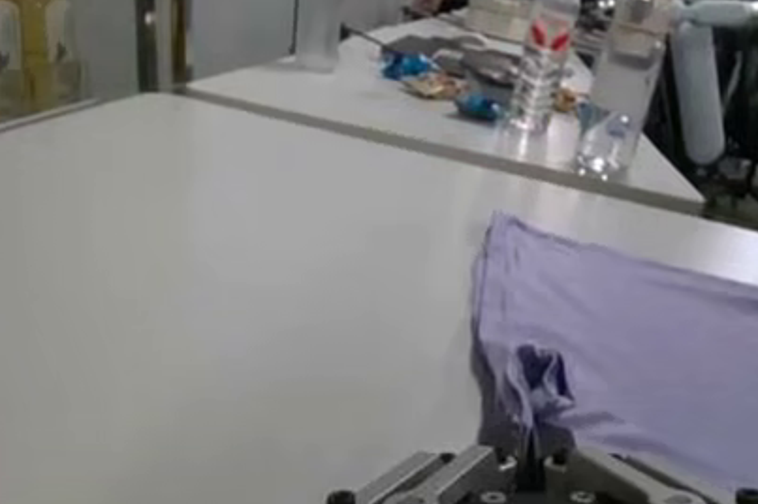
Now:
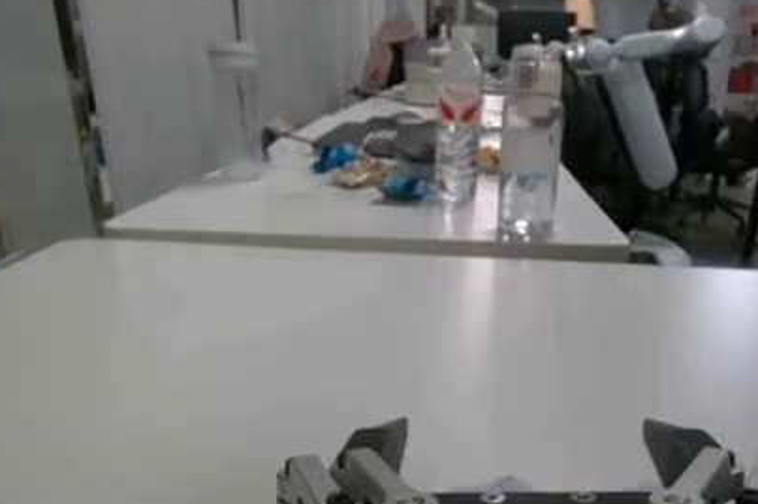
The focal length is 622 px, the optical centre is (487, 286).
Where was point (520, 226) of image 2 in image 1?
[597, 164]
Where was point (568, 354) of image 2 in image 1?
[656, 287]
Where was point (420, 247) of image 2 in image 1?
[496, 164]
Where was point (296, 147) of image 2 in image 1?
[367, 49]
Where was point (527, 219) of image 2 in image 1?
[606, 158]
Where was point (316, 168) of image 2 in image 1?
[387, 73]
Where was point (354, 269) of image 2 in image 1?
[438, 172]
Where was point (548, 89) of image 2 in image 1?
[655, 28]
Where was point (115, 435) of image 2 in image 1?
[230, 276]
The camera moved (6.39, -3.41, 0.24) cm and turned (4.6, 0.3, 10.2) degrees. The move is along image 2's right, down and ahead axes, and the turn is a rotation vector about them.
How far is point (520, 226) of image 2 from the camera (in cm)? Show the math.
In image 1: (597, 164)
Lens distortion: small
With the camera's turn undone = (597, 164) rotated by (-4.6, -0.3, -10.2) degrees = (574, 198)
Disparity in x = 574 - 520 = 54 px
Pixels from centre = 574 - 487 = 87 px
Depth = (focal length × move right - pixels from centre × move ahead) / disparity = (622 × 6.39 - 87 × 0.24) / 54 = (3974.58 - 20.88) / 54 = 3953.7 / 54 = 73.2 cm
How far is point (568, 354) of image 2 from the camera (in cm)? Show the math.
In image 1: (656, 287)
Lens distortion: small
With the camera's turn undone = (656, 287) rotated by (-4.6, -0.3, -10.2) degrees = (655, 307)
Disparity in x = 655 - 568 = 87 px
Pixels from centre = 655 - 487 = 168 px
Depth = (focal length × move right - pixels from centre × move ahead) / disparity = (622 × 6.39 - 168 × 0.24) / 87 = (3974.58 - 40.32) / 87 = 3934.26 / 87 = 45.2 cm
